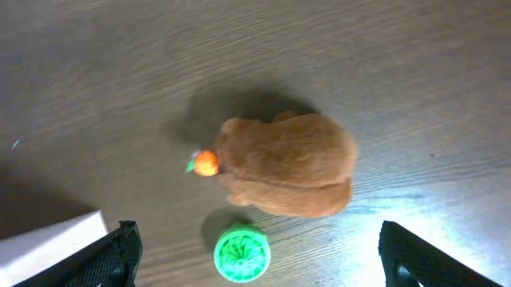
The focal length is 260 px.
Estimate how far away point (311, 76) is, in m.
0.251
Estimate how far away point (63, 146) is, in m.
0.255
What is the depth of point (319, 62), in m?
0.251
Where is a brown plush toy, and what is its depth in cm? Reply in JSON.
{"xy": [288, 158], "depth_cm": 17.1}
